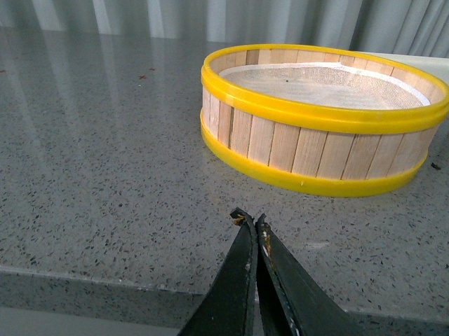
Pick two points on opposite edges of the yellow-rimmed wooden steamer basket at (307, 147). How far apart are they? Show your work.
True size ≈ 18.2 cm
Edge pixels: (203, 104), (432, 136)
Apparent size = √((432 − 203)² + (136 − 104)²) = 231 px
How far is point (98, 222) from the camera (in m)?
0.177
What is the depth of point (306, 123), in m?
0.181
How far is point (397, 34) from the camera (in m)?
0.663
